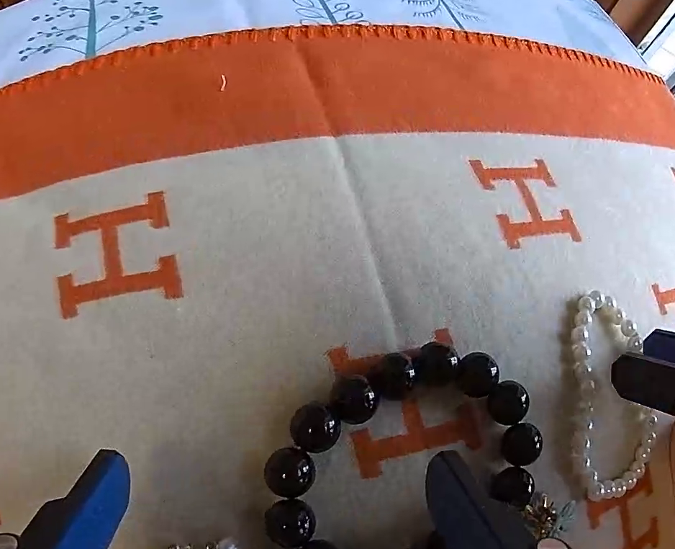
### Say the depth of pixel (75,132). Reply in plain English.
That's 16.0 cm.

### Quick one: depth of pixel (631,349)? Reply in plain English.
It's roughly 16.8 cm from the lens.

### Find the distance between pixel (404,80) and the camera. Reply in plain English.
Depth: 19.9 cm.

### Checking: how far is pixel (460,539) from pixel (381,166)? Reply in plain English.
My estimate is 13.6 cm.

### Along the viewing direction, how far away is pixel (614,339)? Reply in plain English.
Roughly 16.9 cm.

